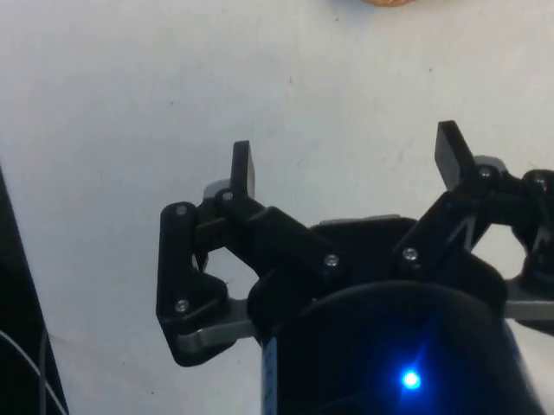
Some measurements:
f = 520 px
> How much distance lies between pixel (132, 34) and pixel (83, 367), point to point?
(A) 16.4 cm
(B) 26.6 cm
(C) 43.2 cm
C
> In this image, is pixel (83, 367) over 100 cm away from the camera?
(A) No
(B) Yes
A
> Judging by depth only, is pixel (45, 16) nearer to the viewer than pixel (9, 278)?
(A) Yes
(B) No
A
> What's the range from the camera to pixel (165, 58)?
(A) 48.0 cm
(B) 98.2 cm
A
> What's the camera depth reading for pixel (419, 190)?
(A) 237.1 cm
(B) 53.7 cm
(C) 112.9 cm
B
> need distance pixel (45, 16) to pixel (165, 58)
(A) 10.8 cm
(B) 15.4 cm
A
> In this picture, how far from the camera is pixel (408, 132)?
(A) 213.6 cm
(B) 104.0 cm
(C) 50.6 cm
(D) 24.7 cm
C
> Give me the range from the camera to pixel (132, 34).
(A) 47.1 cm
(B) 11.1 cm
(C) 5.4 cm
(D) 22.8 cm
A
